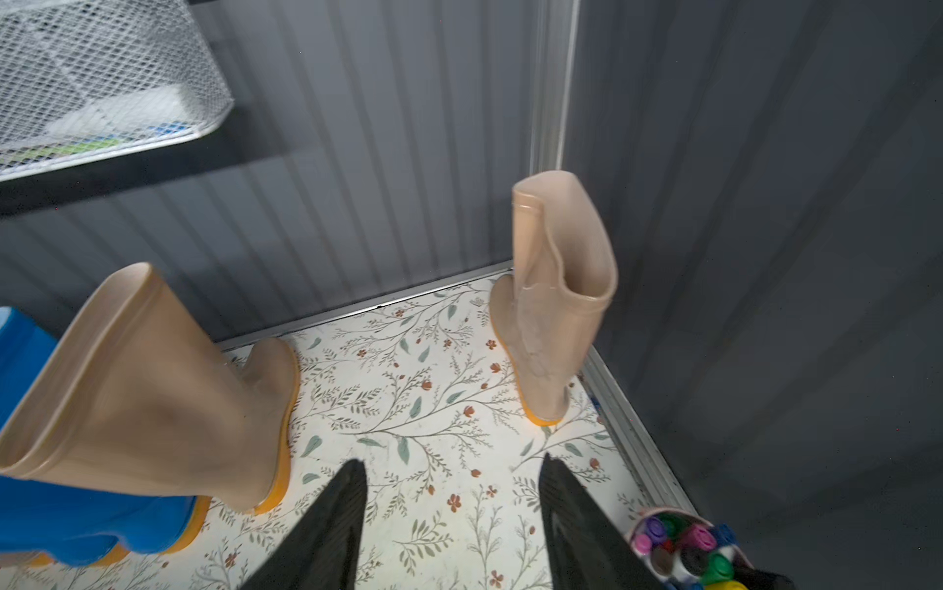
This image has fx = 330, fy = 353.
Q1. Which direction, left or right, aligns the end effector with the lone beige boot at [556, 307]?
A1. Easy: right.

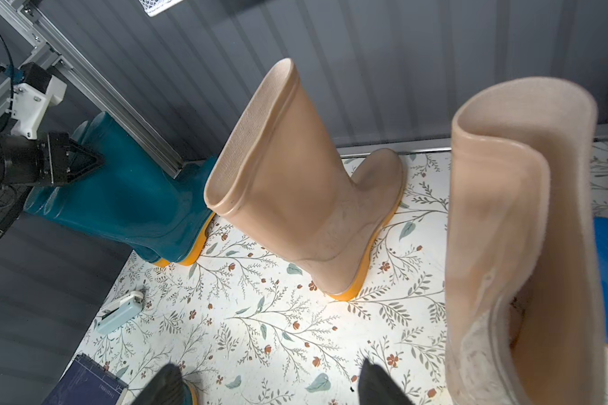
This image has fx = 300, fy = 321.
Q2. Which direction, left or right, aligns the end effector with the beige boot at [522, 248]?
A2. Easy: right.

